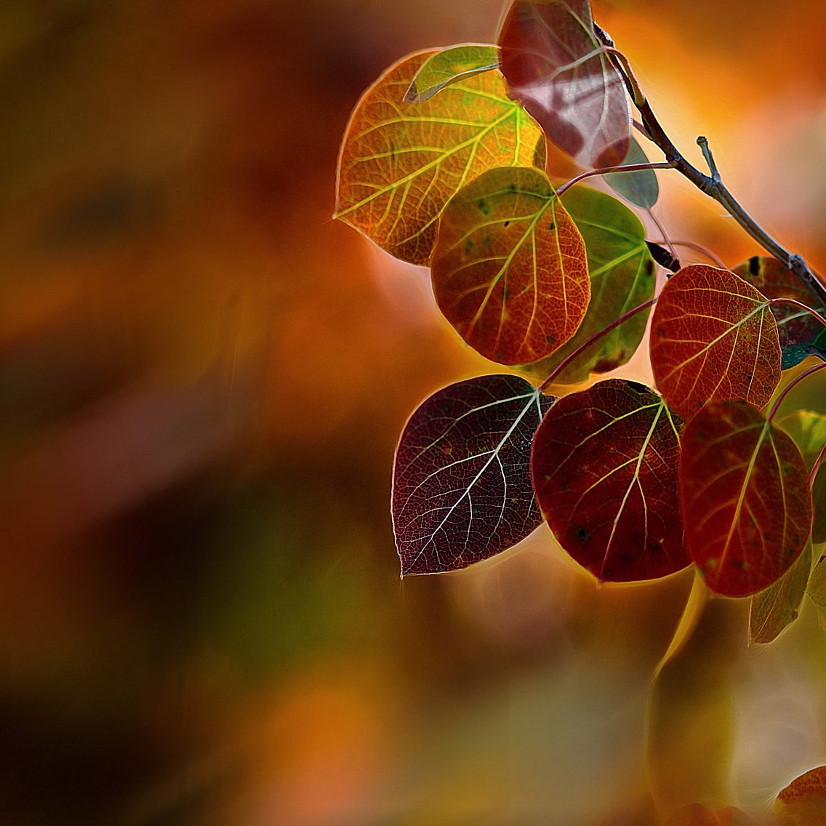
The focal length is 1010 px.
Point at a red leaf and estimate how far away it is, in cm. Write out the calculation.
Pixel: (612, 480)
Opposite edges: (592, 386), (635, 580)
Apparent size = √((635 - 592)² + (580 - 386)²) = 199 px
True size ≈ 4.6 cm
Distance = focal length × true size / apparent size = 1010 × 4.6 / 199 = 23.3 cm
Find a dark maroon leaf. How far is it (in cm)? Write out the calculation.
Pixel: (467, 474)
Opposite edges: (424, 573), (507, 374)
Apparent size = √((507 - 424)² + (573 - 374)²) = 216 px
True size ≈ 5.2 cm
Distance = focal length × true size / apparent size = 1010 × 5.2 / 216 = 24.3 cm
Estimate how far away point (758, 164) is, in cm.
31.2
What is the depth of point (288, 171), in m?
0.296
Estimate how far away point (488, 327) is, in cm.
23.3
